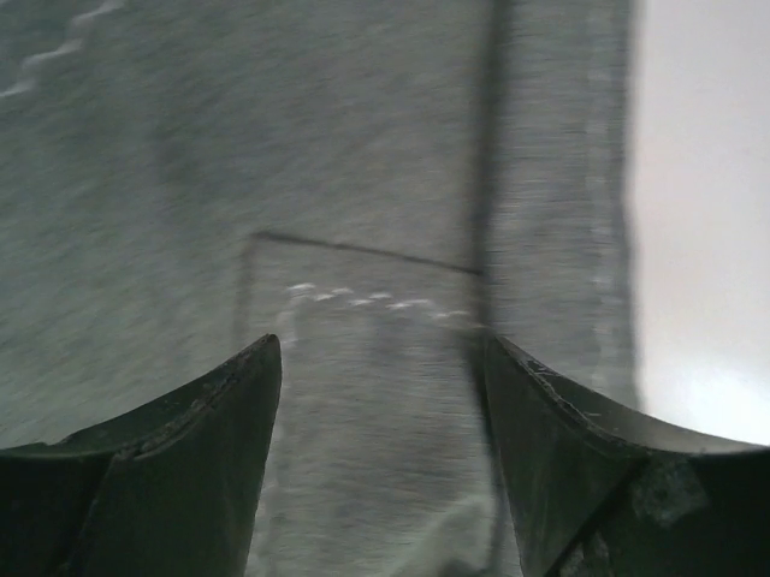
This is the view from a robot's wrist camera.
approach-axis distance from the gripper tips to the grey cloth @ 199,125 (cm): 8.5
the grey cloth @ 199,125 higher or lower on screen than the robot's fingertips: higher
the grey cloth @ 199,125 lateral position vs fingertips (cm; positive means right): -7.1
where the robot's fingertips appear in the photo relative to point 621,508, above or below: above
